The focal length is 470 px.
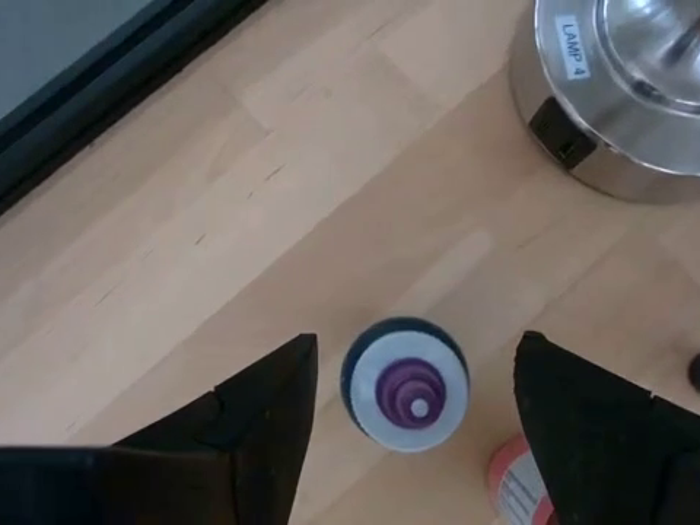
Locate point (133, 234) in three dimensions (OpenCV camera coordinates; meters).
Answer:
(-0.096, -0.013, 0.215)

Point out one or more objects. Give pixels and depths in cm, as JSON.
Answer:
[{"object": "purple-capped bottle", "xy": [410, 397], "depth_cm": 10.3}]

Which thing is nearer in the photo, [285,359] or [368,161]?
[285,359]

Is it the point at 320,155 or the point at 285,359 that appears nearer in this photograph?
the point at 285,359

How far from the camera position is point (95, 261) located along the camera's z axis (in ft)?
0.70

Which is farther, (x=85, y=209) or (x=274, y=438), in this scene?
(x=85, y=209)

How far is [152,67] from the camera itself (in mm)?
214

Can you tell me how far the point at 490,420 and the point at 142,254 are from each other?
0.17 meters

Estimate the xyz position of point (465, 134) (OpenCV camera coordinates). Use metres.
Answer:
(0.053, -0.058, 0.211)

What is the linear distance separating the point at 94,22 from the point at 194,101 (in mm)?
62

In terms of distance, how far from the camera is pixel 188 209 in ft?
0.70

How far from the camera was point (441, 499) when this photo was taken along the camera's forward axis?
191 mm

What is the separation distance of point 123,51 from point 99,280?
101 mm

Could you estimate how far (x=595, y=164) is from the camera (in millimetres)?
186

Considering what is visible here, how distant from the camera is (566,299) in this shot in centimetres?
19.8

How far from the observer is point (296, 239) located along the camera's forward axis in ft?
0.69

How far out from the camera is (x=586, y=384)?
0.240 feet

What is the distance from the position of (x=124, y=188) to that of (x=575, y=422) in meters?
0.21
